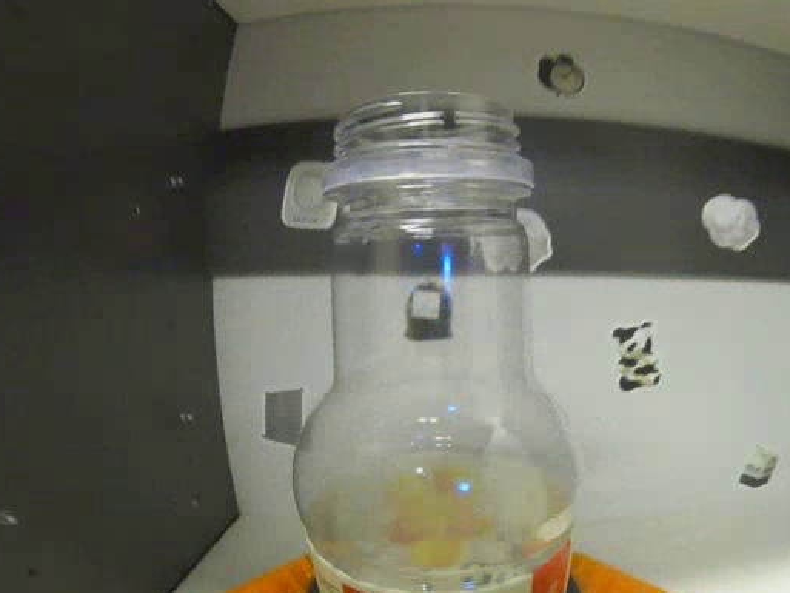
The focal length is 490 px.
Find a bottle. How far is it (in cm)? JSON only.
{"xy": [430, 467], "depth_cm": 8.8}
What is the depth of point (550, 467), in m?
0.095
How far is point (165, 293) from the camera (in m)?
0.249
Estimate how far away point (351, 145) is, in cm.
8.9
